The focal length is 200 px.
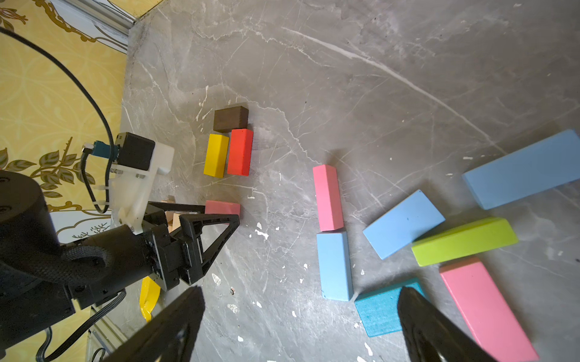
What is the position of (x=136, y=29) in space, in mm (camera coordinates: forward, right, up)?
(527, -412, 368)

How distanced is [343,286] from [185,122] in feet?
1.216

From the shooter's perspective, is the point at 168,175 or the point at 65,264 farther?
the point at 168,175

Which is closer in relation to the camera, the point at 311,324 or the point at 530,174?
the point at 530,174

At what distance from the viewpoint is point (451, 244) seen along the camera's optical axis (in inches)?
5.76

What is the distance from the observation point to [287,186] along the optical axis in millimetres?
255

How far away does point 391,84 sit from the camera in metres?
0.201

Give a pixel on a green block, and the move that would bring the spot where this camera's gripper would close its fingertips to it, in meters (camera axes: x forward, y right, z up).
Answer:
(464, 241), offset (0.047, 0.117, 0.012)

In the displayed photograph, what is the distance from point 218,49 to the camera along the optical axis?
1.139ft

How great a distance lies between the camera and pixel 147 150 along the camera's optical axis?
21.7cm

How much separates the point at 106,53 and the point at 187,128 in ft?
1.358

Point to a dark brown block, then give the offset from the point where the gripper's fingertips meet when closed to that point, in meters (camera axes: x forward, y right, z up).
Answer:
(231, 118), offset (0.202, -0.094, 0.136)

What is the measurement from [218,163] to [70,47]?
0.540 m

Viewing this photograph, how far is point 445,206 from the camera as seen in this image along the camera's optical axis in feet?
0.565

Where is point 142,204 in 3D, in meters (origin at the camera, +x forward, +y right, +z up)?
(0.198, -0.149, -0.020)

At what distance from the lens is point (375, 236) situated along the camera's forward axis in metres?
0.186

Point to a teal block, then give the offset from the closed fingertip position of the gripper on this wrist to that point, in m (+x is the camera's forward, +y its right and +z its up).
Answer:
[380, 309], offset (0.083, 0.073, -0.054)

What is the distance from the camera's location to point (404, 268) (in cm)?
18.4

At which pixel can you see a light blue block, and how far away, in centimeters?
(335, 265), 20.2 centimeters

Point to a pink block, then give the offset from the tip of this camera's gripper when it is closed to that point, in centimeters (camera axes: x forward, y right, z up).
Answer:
(328, 197), offset (10.2, 3.1, 3.6)

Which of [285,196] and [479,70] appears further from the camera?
[285,196]

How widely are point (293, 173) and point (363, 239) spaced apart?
0.106 metres
